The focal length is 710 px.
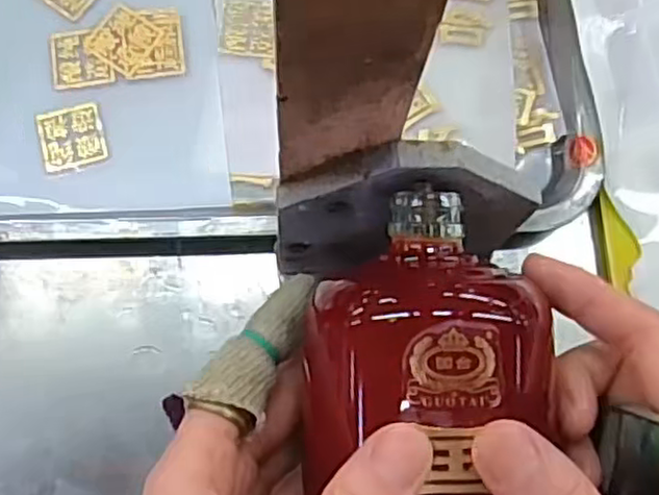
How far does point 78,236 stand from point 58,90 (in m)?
0.088

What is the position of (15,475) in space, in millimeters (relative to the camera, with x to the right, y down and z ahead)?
(-147, 106, 320)

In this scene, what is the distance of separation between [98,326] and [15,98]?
0.129 m

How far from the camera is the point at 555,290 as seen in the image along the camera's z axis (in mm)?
245

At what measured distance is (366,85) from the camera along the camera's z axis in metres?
0.196

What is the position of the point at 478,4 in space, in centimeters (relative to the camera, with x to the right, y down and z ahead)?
(7.8, -13.0, 38.6)

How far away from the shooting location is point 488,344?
8.23 inches

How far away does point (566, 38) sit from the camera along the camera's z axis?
36.7 cm

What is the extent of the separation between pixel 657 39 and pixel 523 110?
0.081 metres

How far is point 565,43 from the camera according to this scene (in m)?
0.369

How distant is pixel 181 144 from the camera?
1.181 ft

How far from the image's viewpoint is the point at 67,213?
0.343 meters

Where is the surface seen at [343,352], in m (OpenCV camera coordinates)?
(0.004, 0.034, 0.232)

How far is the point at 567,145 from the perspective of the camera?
36.5 centimetres

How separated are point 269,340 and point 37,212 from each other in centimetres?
16.6

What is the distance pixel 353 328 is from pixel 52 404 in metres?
0.176

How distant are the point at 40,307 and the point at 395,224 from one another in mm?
194

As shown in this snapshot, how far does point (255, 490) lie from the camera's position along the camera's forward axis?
24.4cm
